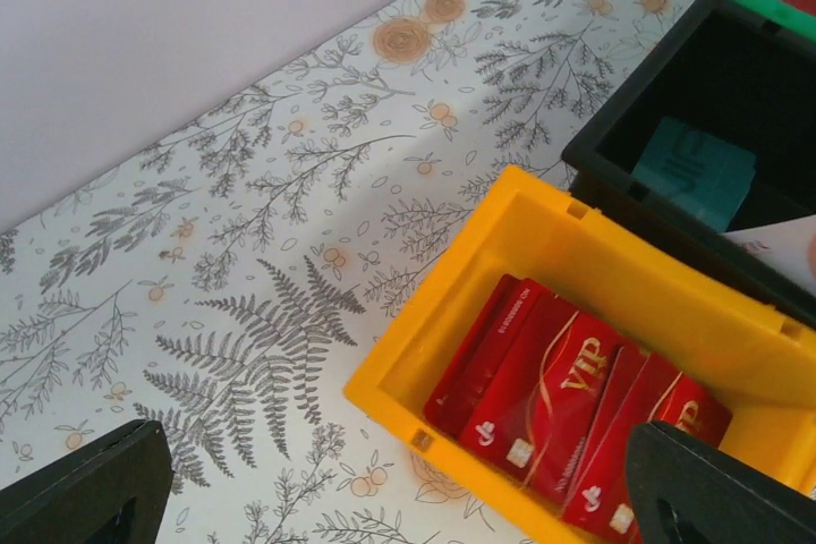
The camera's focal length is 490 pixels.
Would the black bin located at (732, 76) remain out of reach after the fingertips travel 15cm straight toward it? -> yes
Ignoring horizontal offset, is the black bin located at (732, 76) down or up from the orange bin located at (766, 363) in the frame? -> up
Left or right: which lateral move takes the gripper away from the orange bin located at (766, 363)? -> left
